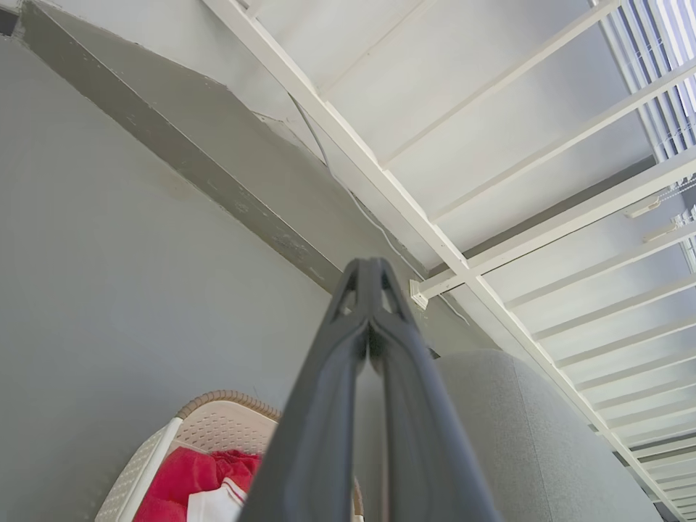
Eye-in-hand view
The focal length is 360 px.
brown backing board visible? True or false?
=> false
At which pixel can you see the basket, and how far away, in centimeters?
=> (217, 425), 42.1 cm
